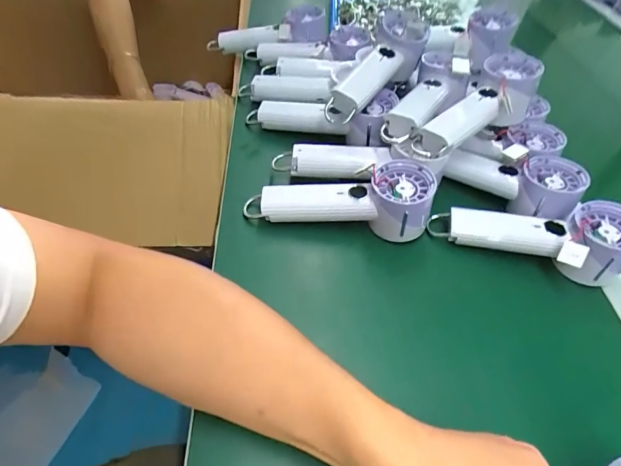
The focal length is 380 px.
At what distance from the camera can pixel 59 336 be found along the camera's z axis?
28.7cm

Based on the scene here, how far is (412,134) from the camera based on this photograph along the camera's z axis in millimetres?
401

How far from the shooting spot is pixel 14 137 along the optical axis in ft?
2.005

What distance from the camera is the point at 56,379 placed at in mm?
987

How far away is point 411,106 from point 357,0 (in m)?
0.380

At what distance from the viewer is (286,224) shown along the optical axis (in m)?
0.404

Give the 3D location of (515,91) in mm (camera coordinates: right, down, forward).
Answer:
(222, -153, 412)

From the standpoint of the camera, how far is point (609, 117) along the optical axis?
970 millimetres

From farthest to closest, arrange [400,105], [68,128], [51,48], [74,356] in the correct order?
[74,356] > [51,48] > [68,128] > [400,105]

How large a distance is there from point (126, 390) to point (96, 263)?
0.888 metres

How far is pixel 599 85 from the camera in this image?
3.180ft

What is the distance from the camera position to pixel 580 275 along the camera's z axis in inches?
14.55

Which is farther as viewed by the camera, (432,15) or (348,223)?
(432,15)

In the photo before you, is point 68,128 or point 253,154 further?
point 68,128

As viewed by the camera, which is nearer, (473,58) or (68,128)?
(473,58)

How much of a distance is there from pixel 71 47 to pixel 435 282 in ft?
2.372

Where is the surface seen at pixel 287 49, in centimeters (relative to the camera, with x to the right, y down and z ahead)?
(-3.4, -27.9, 57.9)

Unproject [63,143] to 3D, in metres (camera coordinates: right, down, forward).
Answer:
(-0.396, -0.143, 0.610)

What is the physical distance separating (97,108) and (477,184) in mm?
528

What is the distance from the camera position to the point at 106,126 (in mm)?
569

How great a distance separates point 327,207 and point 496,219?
6.88 inches

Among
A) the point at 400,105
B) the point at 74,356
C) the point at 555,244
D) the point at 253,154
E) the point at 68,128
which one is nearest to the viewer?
the point at 555,244

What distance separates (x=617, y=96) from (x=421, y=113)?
84.6 cm
